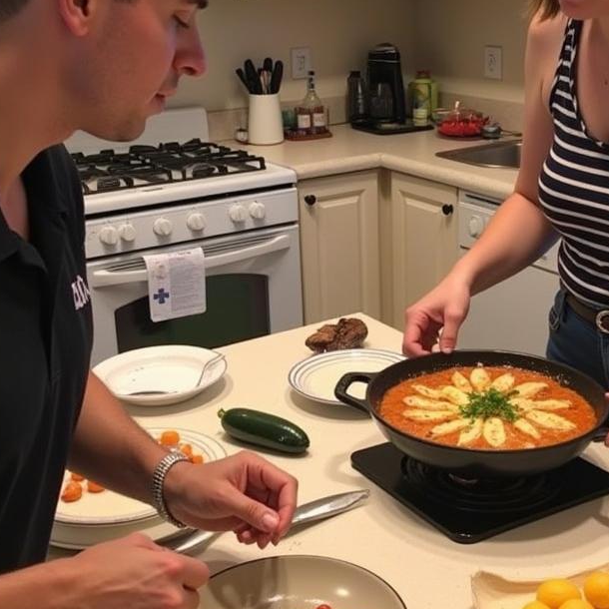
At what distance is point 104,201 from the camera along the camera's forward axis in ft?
9.56

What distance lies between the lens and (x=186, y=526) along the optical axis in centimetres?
121

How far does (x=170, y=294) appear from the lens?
9.95 feet

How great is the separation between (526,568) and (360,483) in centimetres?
28

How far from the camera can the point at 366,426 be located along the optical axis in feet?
5.05

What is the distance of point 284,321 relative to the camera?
337 cm

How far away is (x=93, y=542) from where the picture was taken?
1.27 m

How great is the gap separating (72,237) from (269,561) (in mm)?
433

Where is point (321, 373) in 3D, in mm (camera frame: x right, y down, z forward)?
(29, 113, 1667)

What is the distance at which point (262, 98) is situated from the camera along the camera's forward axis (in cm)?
373

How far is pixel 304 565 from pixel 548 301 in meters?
1.93

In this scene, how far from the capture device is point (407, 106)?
414cm

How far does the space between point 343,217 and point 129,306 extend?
837mm

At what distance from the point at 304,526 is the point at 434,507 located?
0.16 meters

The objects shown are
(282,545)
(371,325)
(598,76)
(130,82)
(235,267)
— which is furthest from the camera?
(235,267)

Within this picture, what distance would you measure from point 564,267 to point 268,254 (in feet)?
5.61

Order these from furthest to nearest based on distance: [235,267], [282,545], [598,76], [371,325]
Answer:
[235,267]
[371,325]
[598,76]
[282,545]

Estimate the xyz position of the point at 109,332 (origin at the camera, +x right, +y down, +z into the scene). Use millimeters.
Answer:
(-569, 82, 2993)

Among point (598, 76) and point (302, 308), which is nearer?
point (598, 76)

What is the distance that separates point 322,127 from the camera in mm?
3883

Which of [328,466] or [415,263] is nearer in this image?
[328,466]

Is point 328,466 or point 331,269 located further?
point 331,269

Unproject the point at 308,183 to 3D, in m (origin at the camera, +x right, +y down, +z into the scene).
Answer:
(0.02, -0.40, 3.35)
